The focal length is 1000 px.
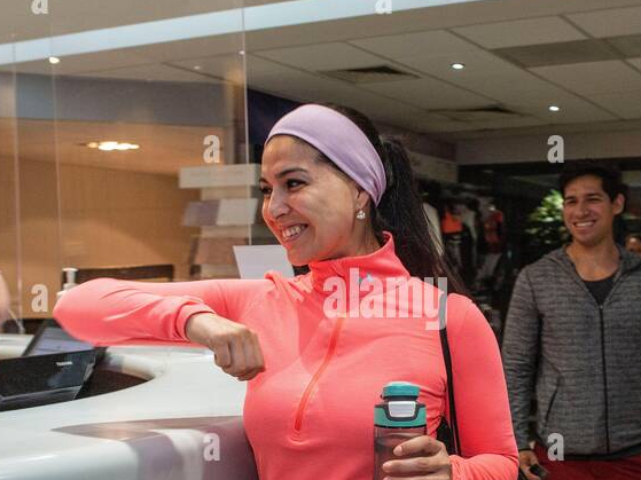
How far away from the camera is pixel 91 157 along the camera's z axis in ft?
15.4

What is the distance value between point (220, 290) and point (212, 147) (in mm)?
2593

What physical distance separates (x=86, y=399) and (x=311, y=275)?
0.44 meters

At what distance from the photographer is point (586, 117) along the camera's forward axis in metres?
9.18

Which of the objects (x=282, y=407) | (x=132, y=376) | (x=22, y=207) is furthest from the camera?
(x=22, y=207)

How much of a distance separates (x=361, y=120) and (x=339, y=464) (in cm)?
53

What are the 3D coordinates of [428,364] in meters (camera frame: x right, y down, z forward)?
(0.16, 0.18, 1.45)

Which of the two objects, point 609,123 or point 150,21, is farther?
point 609,123

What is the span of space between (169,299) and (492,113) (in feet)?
25.6

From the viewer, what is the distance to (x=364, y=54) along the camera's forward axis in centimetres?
693

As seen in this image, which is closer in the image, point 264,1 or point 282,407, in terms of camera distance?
point 282,407

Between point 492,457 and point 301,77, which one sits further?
point 301,77

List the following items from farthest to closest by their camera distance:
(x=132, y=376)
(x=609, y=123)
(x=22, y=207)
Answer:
(x=609, y=123) > (x=22, y=207) > (x=132, y=376)

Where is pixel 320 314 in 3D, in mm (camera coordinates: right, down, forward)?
(1, 113, 1502)

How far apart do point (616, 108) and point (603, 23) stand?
2.89 m

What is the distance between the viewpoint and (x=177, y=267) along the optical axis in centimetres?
437

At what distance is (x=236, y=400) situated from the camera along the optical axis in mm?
1721

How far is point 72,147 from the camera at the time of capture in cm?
464

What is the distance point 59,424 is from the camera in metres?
1.40

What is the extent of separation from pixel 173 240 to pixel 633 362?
2341mm

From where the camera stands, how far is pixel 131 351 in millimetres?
2526

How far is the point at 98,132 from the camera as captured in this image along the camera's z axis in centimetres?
466

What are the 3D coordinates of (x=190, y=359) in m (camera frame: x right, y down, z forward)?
(-0.30, 0.28, 2.34)
